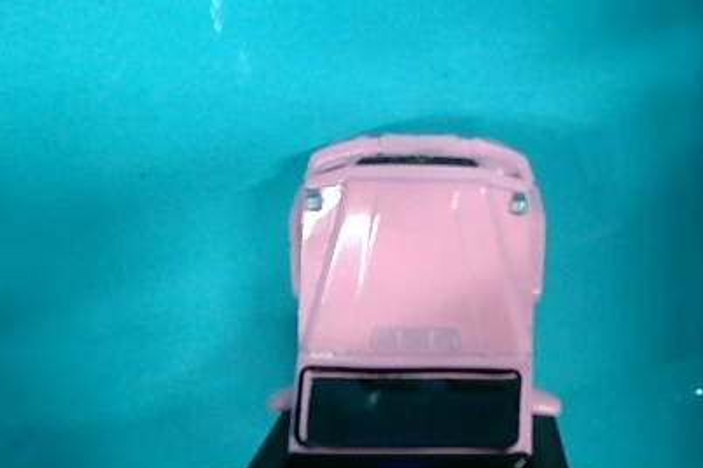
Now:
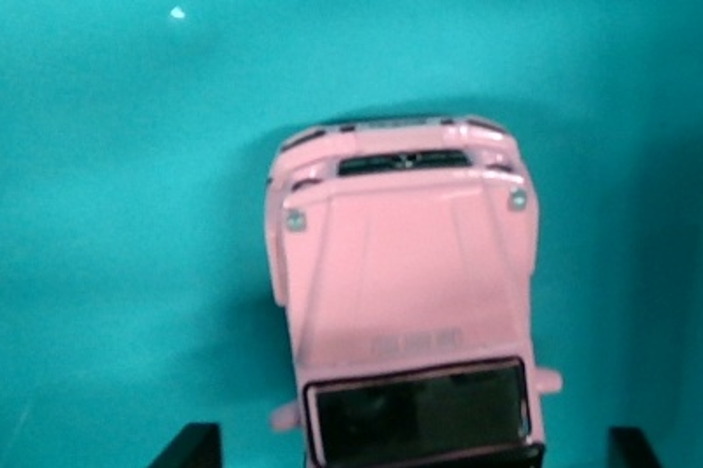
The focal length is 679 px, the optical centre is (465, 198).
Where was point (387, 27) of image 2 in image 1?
hidden
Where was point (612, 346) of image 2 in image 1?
out of view
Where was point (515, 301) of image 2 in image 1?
moved
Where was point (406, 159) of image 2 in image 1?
moved
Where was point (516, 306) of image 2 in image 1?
moved
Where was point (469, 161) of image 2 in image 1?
moved
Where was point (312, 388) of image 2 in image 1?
moved
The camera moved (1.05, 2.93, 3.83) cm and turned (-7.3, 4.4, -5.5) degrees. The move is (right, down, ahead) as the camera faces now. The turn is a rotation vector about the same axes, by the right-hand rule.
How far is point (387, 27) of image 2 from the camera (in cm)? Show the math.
In image 1: hidden, so can't triangulate
Depth ≈ 13.9 cm
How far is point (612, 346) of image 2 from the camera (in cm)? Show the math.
In image 1: out of view, so can't triangulate
Depth ≈ 20.1 cm
